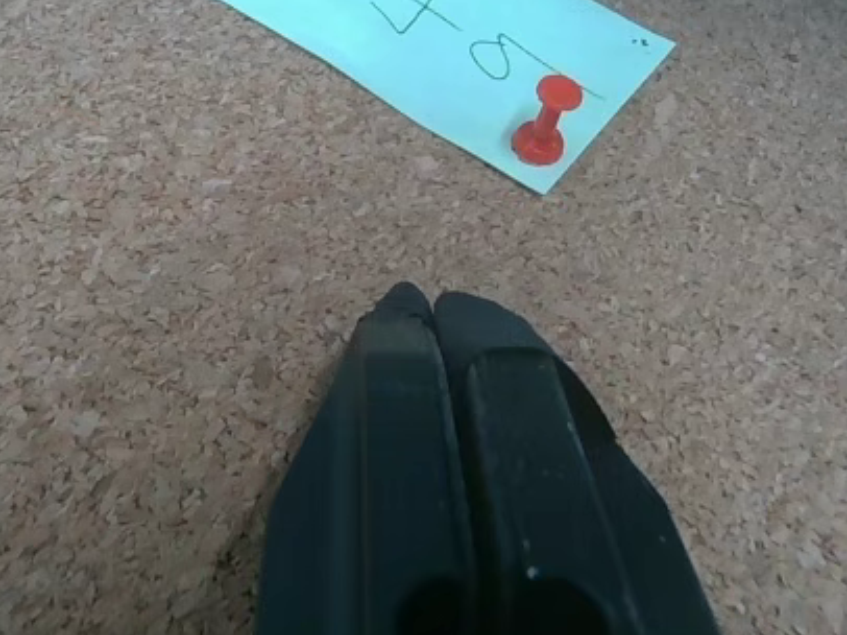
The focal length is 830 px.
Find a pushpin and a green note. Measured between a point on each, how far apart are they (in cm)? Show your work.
Pushpin: at (545, 124), depth ≈ 12.4 cm
Green note: at (420, 9), depth ≈ 14.8 cm
Offset across the image ≈ 3.0 cm
Depth offset = 14.8 − 12.4 = 2.4 cm
Straight-line distance = √(offset across the image² + depth offset²) = √(3.0² + 2.4²) = 3.8 cm
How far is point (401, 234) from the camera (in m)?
0.116
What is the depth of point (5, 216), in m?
0.109
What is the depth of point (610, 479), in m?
0.068
